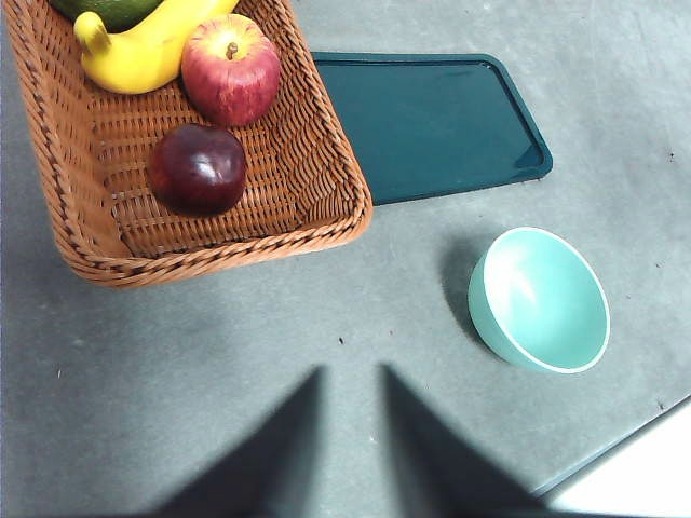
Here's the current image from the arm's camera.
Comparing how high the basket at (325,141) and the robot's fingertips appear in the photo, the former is higher.
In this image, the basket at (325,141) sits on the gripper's left.
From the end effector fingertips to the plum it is 0.222m.
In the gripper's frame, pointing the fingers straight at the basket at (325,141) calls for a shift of 0.022m left and 0.026m up.
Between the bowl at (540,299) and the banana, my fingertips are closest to the banana.
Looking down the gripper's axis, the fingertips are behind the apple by 0.256m.
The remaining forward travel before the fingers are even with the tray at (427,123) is 0.403m.
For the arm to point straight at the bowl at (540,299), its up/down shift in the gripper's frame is 0.123m down.
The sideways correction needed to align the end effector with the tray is 0.072m right.
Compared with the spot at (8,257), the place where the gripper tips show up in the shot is lower.
